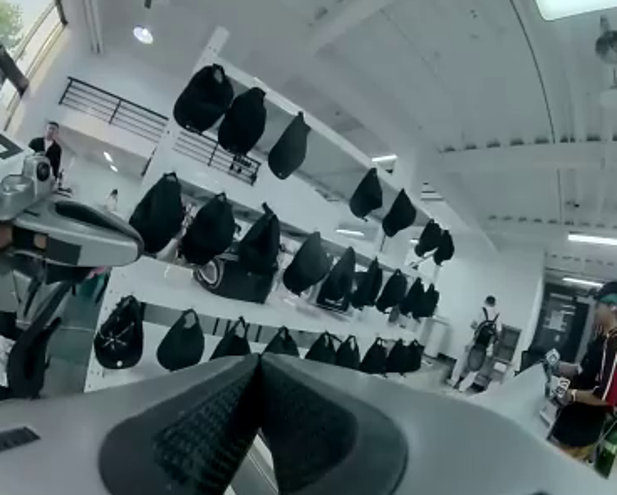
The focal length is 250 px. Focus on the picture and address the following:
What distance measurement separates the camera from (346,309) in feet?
5.703

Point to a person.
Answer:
(592, 381)

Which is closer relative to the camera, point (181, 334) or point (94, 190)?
point (181, 334)

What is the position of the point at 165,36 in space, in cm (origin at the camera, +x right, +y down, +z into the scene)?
(-299.2, -469.7, 393.1)

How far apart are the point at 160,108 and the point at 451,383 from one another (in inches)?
353.13

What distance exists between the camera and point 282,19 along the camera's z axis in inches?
56.68

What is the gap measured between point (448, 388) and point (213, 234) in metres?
4.958

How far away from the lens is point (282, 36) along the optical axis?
148.4 cm

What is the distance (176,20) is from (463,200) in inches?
240.35

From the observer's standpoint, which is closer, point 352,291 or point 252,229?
point 252,229

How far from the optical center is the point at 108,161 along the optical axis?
16.430ft

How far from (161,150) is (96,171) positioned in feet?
21.843

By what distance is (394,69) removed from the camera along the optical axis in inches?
69.88

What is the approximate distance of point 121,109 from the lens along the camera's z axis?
188.97 inches

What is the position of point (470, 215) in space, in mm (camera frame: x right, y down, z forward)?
(2490, -455, 3640)

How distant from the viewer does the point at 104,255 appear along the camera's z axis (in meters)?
0.166

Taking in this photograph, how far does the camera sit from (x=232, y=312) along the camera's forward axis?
3.019ft

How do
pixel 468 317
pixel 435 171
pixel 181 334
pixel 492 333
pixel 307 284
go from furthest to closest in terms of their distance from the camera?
1. pixel 468 317
2. pixel 492 333
3. pixel 435 171
4. pixel 307 284
5. pixel 181 334
